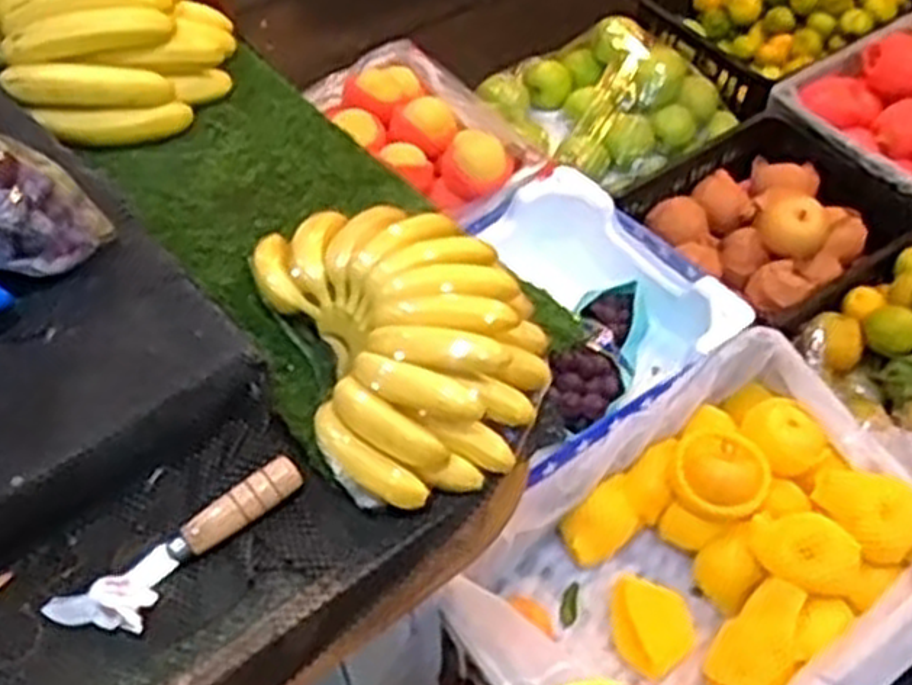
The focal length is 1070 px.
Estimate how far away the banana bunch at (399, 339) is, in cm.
77.6
